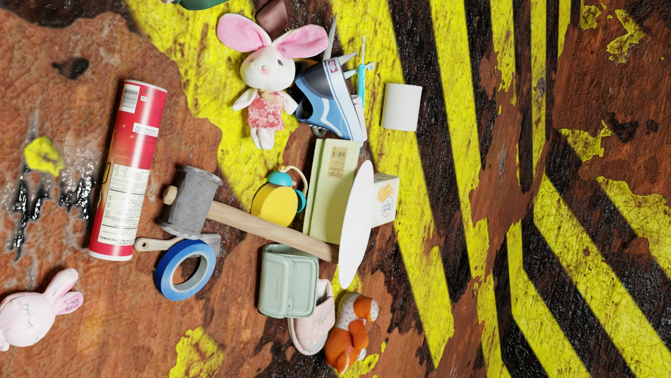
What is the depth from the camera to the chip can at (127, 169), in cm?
59.2
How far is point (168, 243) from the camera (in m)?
0.700
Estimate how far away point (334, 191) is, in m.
0.841
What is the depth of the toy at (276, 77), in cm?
72.2
